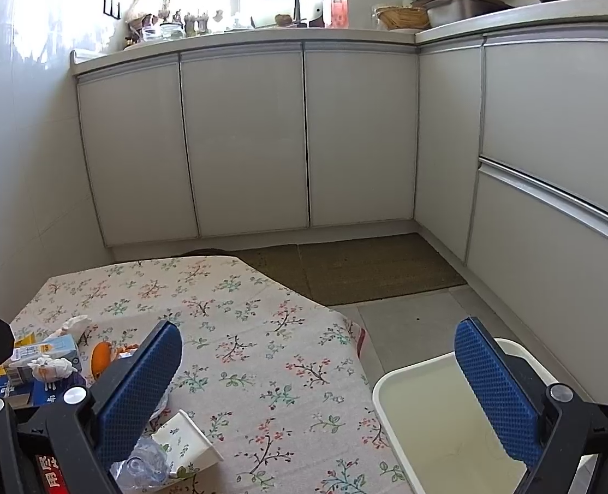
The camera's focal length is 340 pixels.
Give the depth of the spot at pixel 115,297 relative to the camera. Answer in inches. 20 in
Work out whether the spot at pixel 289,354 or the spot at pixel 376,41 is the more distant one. The spot at pixel 376,41
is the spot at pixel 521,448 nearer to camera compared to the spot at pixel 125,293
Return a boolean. True
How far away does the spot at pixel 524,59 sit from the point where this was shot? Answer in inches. 20 in
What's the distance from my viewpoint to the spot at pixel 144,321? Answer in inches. 18 in
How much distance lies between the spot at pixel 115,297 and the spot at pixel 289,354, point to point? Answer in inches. 13 in
